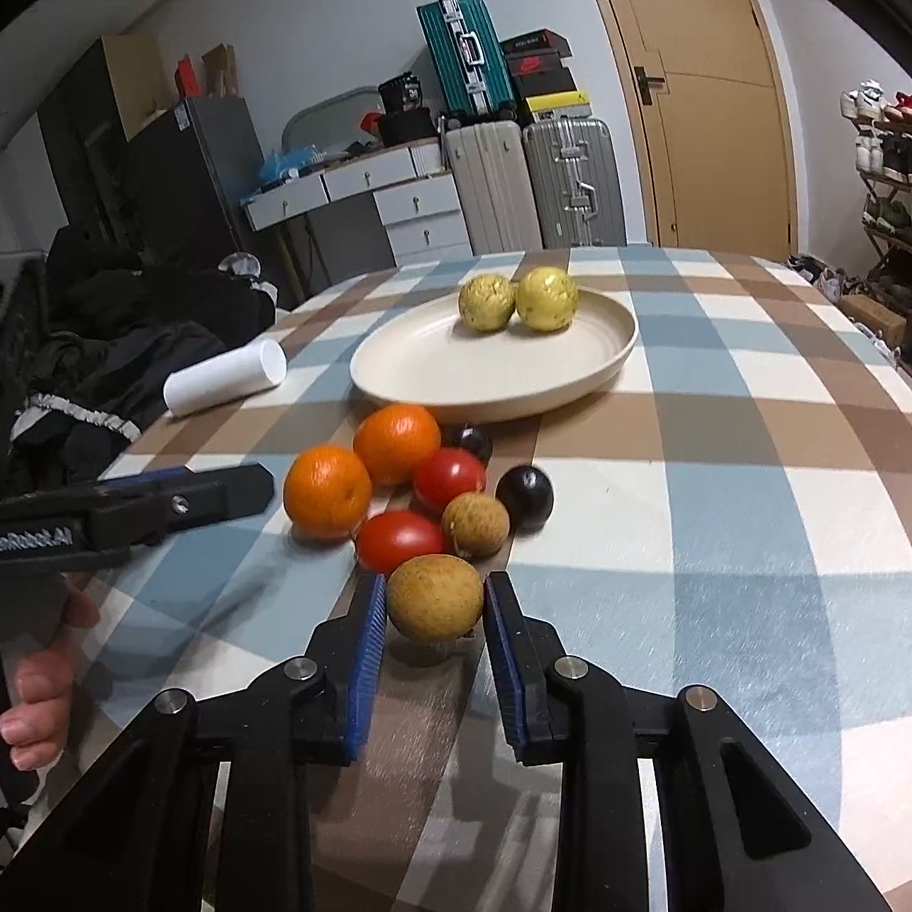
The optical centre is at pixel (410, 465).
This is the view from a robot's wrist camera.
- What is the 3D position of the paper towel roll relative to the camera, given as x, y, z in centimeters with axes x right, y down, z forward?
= [-15.7, -9.8, 34.8]
